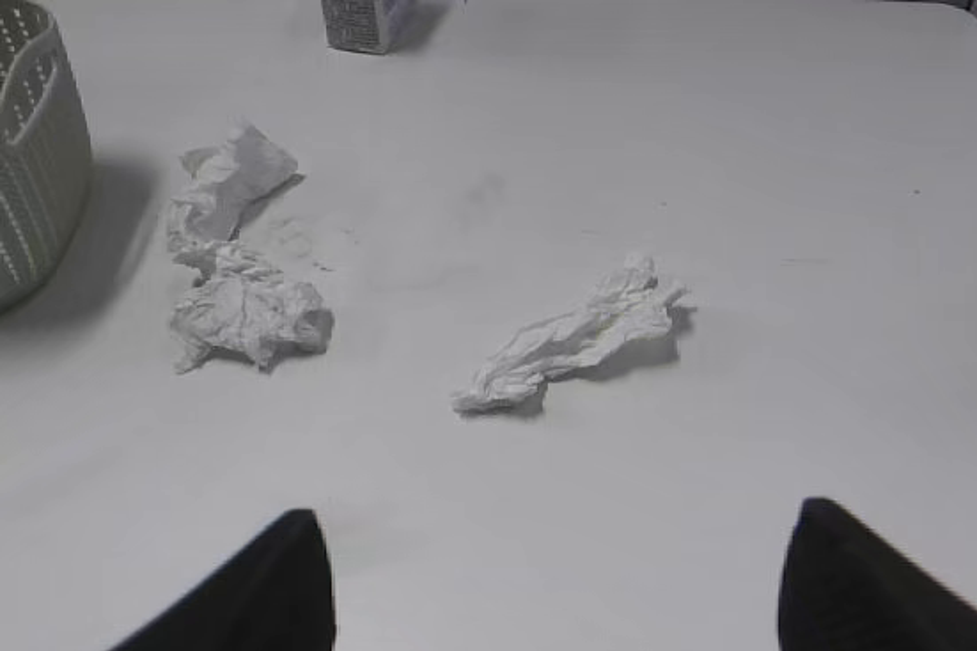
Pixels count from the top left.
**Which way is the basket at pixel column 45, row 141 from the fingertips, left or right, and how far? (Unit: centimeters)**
left 23.1 centimeters

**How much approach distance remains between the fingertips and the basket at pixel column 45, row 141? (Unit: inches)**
12.6 inches

